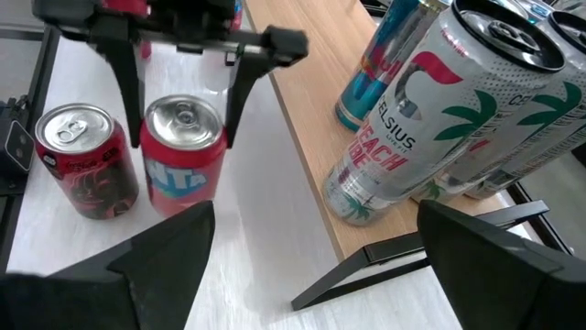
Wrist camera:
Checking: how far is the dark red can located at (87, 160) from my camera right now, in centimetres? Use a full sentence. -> The dark red can located at (87, 160) has a depth from the camera of 24.1 cm.
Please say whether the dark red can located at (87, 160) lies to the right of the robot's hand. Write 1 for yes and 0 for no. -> 0
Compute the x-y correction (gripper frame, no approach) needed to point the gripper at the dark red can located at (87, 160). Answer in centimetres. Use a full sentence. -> To center the dark red can located at (87, 160) on the tool axis, the gripper moves 17.8 cm left and 2.8 cm down.
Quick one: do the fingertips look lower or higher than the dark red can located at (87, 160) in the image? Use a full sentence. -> The fingertips are lower in the image.
